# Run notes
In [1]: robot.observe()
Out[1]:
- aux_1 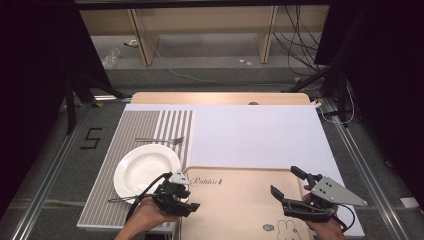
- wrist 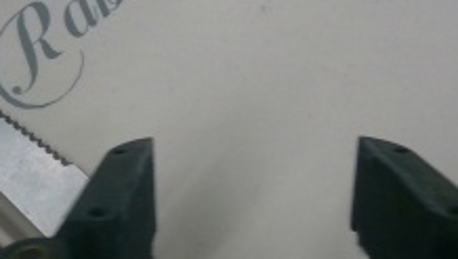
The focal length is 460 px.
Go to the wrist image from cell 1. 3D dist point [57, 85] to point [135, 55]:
2.7cm
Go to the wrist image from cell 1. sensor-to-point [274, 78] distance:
16.1cm
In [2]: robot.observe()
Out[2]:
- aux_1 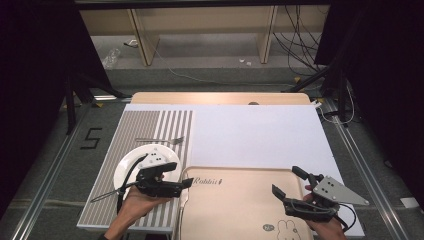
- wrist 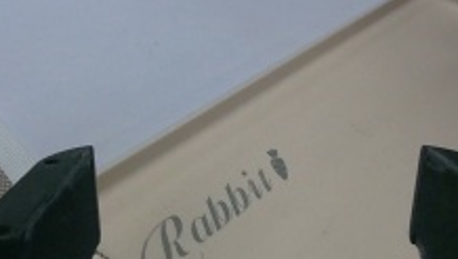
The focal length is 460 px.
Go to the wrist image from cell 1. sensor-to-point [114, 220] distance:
6.9cm
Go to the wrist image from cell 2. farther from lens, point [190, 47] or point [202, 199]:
Point [190, 47]
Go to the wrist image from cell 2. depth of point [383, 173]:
26.9cm
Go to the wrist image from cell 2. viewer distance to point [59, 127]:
25.1cm
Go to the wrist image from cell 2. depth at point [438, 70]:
33.7cm
